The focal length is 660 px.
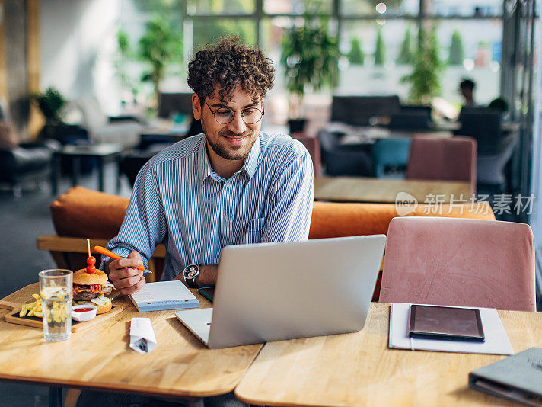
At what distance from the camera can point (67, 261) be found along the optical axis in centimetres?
349

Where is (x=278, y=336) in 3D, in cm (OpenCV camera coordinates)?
(2, 31, 156)

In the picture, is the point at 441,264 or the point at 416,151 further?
the point at 416,151

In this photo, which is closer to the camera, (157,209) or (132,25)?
(157,209)

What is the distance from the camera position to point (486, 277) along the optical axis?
84.0 inches

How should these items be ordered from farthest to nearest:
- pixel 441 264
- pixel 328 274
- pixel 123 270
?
pixel 441 264 > pixel 123 270 > pixel 328 274

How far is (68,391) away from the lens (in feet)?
6.89

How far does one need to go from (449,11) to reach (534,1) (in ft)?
20.6

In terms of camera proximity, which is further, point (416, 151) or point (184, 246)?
point (416, 151)

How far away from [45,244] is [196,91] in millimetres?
1647

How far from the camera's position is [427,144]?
16.0 feet

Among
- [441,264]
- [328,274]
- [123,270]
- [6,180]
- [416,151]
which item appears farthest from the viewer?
[6,180]

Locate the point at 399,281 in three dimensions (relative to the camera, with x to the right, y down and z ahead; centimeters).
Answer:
(42, 26, 218)

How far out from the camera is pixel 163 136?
374 inches

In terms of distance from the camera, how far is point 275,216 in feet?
6.88

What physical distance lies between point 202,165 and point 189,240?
25cm

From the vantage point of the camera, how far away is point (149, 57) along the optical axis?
12.5 meters

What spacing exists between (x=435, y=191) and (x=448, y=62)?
356 inches

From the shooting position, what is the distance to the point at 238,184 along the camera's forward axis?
7.15 ft

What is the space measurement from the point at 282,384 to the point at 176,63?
12.5 metres

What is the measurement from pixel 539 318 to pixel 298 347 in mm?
685

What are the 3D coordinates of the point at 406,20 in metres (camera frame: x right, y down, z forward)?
(2.52, -3.40, 12.44)

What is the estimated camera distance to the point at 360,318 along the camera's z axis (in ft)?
5.30
